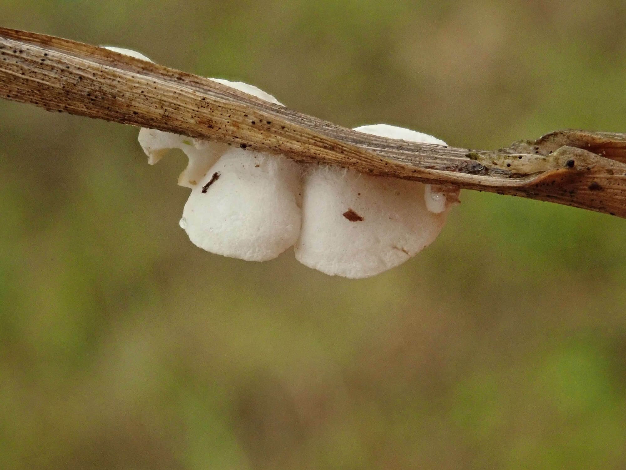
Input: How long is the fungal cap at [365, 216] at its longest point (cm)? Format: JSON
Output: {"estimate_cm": 1.1}
